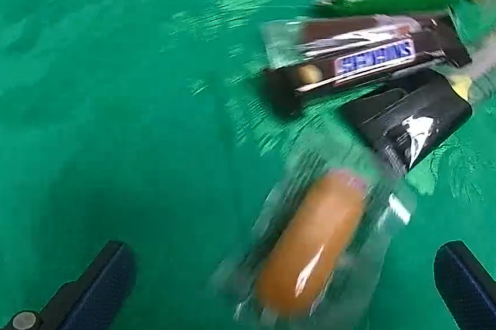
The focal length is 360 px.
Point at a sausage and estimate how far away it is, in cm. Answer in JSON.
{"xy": [299, 267], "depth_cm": 12.2}
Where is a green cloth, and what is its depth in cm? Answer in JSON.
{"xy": [92, 106], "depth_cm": 16.1}
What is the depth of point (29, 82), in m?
0.164
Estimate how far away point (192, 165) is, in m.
0.153
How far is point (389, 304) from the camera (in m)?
0.134
